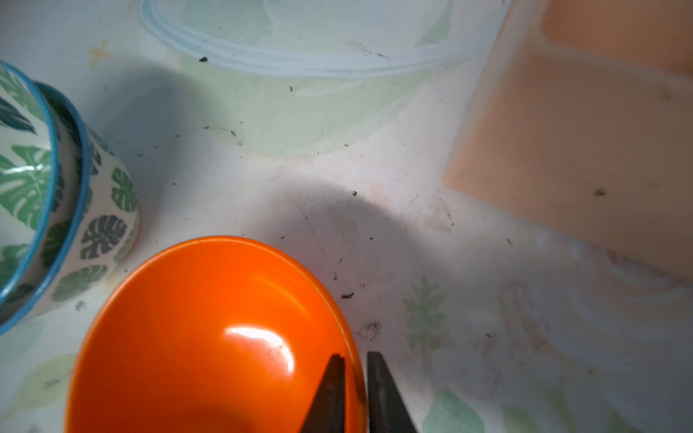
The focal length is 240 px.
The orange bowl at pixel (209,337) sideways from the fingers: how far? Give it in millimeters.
Left 68 millimeters.
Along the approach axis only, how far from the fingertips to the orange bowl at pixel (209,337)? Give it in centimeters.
1.9 centimeters.
